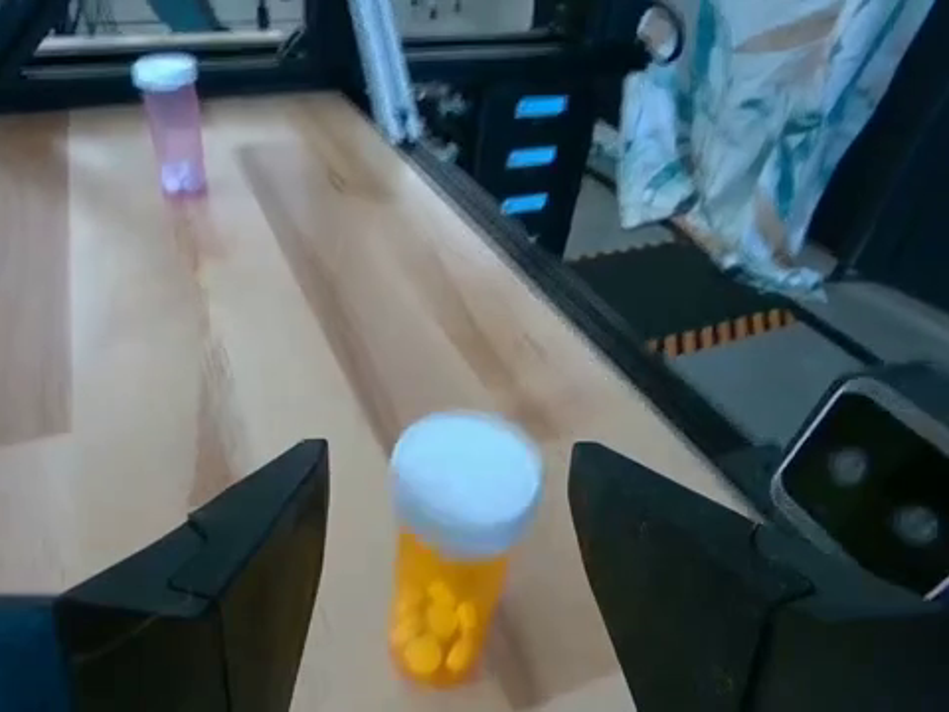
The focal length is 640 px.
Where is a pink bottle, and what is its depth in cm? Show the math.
Position in the image: (165, 72)
Edge pixels: (163, 53), (174, 195)
Apparent size = √((174 - 163)² + (195 - 53)²) = 142 px
Real size ≈ 6.5 cm
Depth = focal length × real size / apparent size = 640 × 6.5 / 142 = 29.3 cm
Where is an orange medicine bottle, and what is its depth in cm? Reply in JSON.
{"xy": [467, 467], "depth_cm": 11.2}
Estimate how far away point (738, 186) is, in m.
2.10
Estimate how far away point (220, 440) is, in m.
0.20
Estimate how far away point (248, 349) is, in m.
0.23
